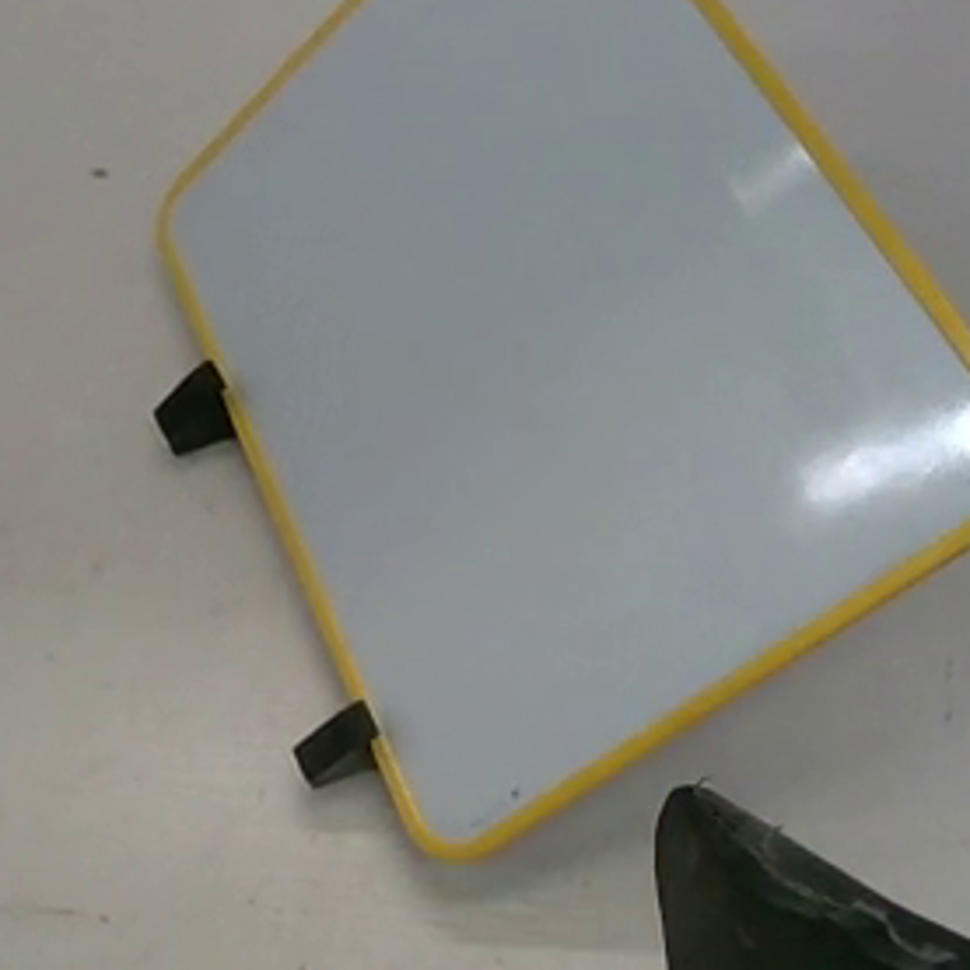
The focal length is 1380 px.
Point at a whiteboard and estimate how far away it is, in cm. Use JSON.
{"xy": [604, 393], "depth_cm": 41.0}
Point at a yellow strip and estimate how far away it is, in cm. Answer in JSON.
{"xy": [908, 572], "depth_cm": 34.4}
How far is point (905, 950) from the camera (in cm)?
9.8
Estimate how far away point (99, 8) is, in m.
0.633
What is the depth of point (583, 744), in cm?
39.7
